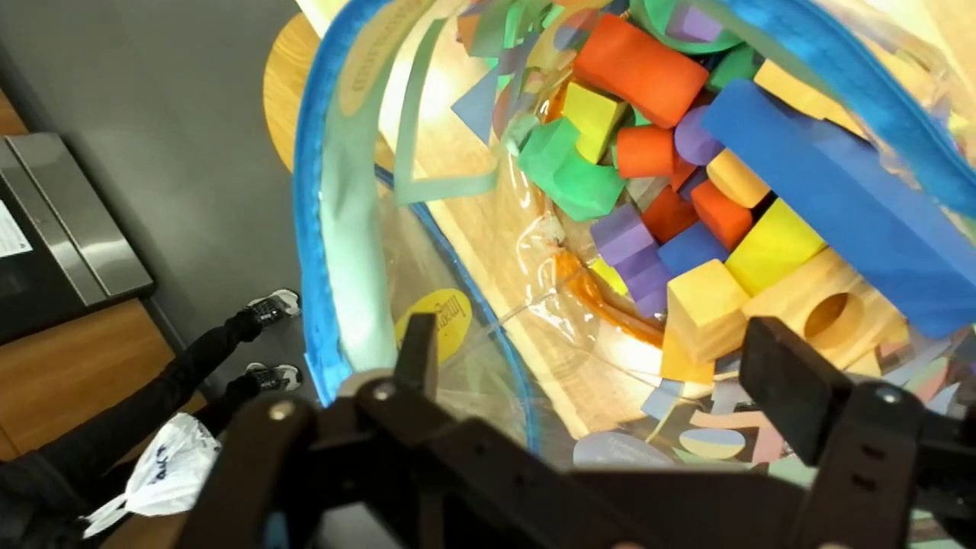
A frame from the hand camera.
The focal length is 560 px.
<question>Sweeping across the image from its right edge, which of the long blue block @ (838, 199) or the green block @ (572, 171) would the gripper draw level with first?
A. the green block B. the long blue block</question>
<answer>B. the long blue block</answer>
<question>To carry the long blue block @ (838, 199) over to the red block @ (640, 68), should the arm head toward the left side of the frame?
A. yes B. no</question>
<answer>A. yes</answer>
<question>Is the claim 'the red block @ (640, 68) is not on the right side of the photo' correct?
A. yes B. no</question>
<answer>B. no</answer>
